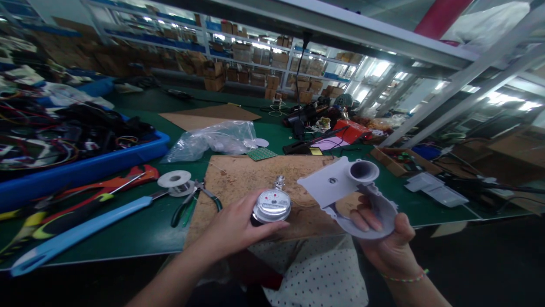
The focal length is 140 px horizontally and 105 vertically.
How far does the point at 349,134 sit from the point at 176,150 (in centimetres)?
72.3

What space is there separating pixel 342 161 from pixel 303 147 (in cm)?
31.7

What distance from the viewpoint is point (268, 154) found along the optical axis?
485 millimetres

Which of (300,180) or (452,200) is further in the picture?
(452,200)

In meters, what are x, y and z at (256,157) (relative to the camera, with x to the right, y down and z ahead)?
(-0.050, 0.017, 0.462)

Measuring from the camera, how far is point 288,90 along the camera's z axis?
3929mm

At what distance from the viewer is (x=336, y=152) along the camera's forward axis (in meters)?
0.585

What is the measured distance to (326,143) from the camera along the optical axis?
625mm

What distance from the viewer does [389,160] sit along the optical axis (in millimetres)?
521

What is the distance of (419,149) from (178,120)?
1218mm

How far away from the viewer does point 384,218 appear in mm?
186

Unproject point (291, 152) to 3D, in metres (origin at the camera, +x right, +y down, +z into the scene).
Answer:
(0.074, -0.007, 0.512)

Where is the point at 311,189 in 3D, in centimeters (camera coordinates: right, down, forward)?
(5.9, 7.2, 19.4)

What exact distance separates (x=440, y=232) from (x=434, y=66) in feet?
4.227

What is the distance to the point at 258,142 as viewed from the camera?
1.884 ft

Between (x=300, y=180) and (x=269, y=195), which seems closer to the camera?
(x=300, y=180)

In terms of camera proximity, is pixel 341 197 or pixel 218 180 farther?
pixel 218 180

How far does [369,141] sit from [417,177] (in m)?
0.334

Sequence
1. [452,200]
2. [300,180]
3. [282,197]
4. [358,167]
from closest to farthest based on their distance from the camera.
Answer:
[358,167] → [300,180] → [282,197] → [452,200]

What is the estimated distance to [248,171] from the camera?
0.409 m

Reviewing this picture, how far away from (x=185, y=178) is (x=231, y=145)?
0.645 feet

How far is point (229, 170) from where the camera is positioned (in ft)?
1.346

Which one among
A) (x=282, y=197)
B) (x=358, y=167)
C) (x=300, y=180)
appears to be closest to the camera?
(x=358, y=167)
